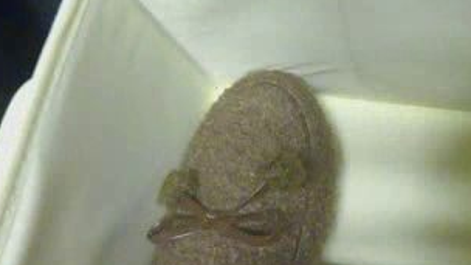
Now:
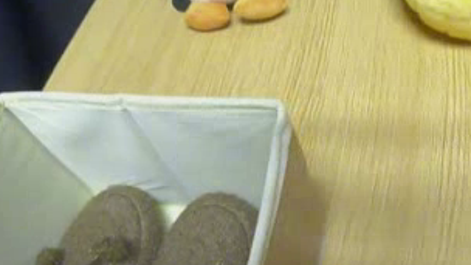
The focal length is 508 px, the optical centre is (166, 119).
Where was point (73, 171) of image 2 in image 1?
[191, 52]
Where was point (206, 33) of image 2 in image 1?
out of view
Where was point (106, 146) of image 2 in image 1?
[268, 11]
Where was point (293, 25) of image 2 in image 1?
out of view
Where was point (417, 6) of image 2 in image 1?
out of view
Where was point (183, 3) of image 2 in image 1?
out of view
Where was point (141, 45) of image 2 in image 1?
out of view
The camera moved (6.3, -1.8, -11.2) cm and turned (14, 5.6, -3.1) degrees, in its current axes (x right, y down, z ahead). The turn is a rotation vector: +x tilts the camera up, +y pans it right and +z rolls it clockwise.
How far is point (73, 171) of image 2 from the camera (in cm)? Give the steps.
Same point in image 1: (191, 52)
Lens distortion: too large to triangulate
Depth ≈ 38.0 cm
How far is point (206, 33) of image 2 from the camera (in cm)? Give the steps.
Same point in image 1: out of view, so can't triangulate
Depth ≈ 54.6 cm
